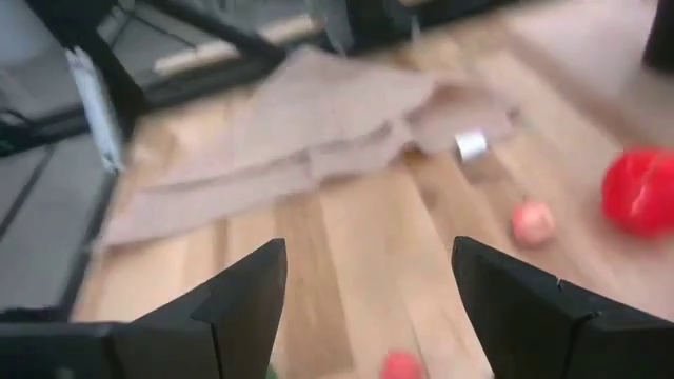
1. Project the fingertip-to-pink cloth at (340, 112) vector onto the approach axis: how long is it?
301 mm.
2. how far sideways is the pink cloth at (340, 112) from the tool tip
Left by 8 mm.
